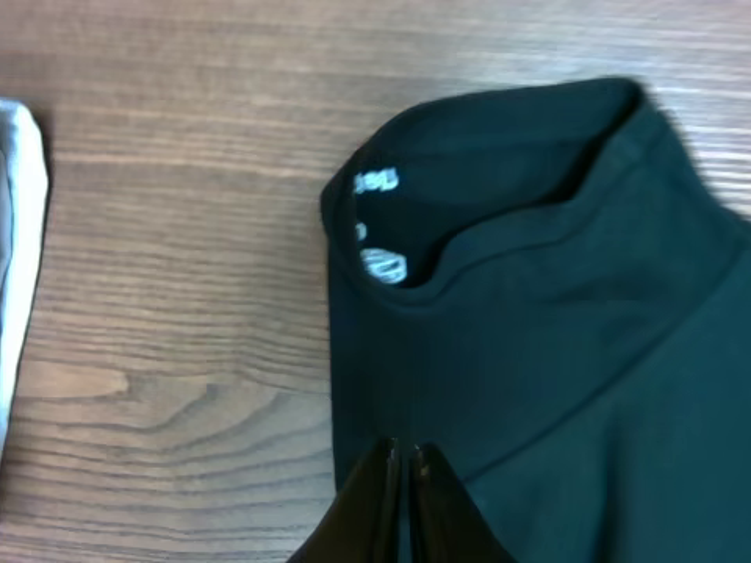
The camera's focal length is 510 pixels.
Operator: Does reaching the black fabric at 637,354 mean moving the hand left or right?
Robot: Right.
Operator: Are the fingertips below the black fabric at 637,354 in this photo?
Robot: Yes.
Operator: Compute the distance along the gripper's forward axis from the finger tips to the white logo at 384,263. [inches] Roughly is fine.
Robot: 4 in.
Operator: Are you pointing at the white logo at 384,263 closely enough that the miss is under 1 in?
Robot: Yes.
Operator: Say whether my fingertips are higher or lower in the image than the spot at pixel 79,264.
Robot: Lower.
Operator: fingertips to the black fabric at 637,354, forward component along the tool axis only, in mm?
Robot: 98 mm.
